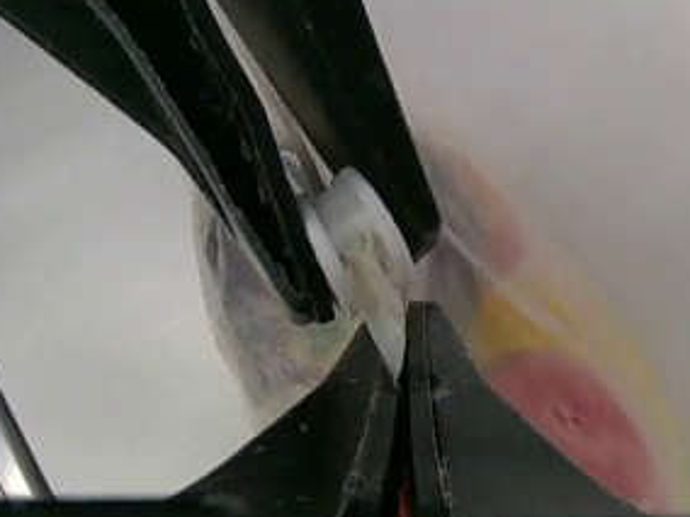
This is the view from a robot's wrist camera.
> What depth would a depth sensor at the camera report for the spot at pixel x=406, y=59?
17.3 inches
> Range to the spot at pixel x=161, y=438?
15.3 inches
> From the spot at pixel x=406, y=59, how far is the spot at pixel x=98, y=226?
6.2 inches
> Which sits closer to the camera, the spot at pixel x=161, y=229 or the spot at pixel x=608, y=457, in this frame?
the spot at pixel x=608, y=457
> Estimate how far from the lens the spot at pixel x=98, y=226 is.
17.1 inches
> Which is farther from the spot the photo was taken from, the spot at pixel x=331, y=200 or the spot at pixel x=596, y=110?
the spot at pixel x=596, y=110
